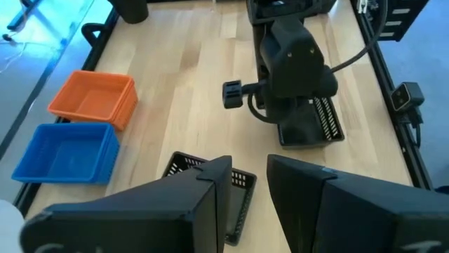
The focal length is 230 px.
Operator: What advance is still needed to bring the fingertips level with the black basket @ [183, 161]? [mm] Tell me briefly.
Robot: Approximately 273 millimeters.
Operator: How far sideways must you move the gripper to be aligned with the black basket @ [183, 161]? [mm] Tell me briefly.
Robot: 89 millimeters left, roughly.
